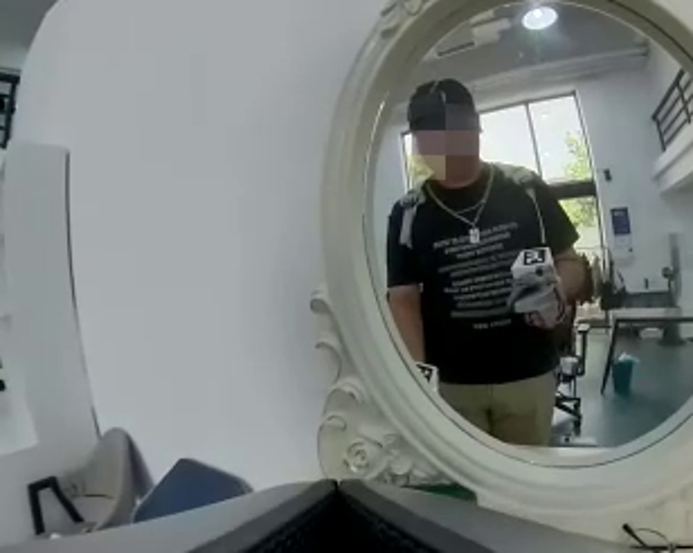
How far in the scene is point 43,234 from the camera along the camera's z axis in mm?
1045

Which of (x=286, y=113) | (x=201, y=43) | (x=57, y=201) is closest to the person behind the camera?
(x=286, y=113)

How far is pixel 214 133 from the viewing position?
0.609m

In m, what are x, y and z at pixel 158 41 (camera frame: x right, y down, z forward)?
(-0.484, -0.630, 0.745)

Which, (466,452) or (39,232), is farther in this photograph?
(39,232)

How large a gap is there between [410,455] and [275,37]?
27.03 inches

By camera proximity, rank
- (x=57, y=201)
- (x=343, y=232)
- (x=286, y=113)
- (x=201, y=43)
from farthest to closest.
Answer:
(x=57, y=201)
(x=201, y=43)
(x=286, y=113)
(x=343, y=232)

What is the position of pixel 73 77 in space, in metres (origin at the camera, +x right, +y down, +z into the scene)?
(-1.193, -0.916, 1.167)

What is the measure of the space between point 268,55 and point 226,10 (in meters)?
0.217

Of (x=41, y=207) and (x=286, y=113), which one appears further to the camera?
(x=41, y=207)

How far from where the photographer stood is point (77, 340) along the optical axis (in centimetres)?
110.4

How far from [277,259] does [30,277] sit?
114.6 centimetres

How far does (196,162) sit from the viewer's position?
2.105 feet

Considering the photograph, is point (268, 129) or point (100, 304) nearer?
point (268, 129)

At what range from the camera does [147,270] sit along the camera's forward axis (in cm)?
76.9

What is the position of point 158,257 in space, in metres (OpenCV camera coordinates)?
(-0.435, -0.051, 0.733)

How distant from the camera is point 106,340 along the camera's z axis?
95.2 centimetres

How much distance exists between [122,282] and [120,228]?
0.497 feet

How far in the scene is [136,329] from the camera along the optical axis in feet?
2.701

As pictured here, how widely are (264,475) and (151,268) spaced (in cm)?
54.1

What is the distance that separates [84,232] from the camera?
102.5 centimetres

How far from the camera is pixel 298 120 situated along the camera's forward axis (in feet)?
1.646

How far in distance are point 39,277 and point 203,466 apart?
0.975 meters
